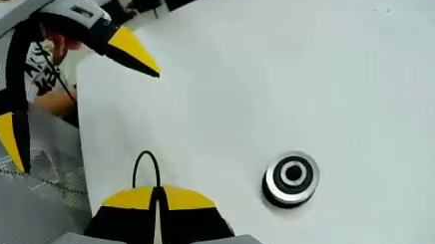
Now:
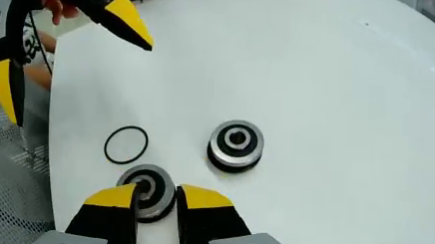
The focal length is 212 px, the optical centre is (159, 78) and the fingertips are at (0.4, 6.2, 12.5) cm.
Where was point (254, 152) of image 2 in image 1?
[310, 187]
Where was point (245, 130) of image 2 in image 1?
[301, 163]
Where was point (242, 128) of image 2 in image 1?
[297, 161]
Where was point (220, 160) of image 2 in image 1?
[276, 198]
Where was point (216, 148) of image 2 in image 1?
[271, 185]
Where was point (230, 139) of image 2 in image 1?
[287, 175]
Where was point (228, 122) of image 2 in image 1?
[281, 156]
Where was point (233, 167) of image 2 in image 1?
[289, 204]
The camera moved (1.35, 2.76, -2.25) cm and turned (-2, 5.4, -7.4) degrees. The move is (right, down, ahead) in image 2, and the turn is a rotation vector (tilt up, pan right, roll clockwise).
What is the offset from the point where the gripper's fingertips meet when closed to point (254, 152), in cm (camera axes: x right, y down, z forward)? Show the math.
Match in image 1: (310, 187)
Lens distortion: too large to triangulate
Depth by eye ≈ 13.6 cm
Right of the camera ≈ 7.0 cm
Down from the camera ≈ 5.4 cm
From the fingertips = (right, down, depth) − fingertips = (7.0, 5.4, 13.6) − (0.4, 6.2, 12.5) = (6.6, -0.8, 1.1) cm
If I closed now, would that point be between the fingertips? no
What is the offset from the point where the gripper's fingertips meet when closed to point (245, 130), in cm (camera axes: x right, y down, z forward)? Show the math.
Match in image 1: (301, 163)
Lens distortion: too large to triangulate
Depth by eye ≈ 15.0 cm
Right of the camera ≈ 6.7 cm
Down from the camera ≈ 4.0 cm
From the fingertips = (right, down, depth) − fingertips = (6.7, 4.0, 15.0) − (0.4, 6.2, 12.5) = (6.3, -2.2, 2.5) cm
If I closed now, would that point be between the fingertips? no
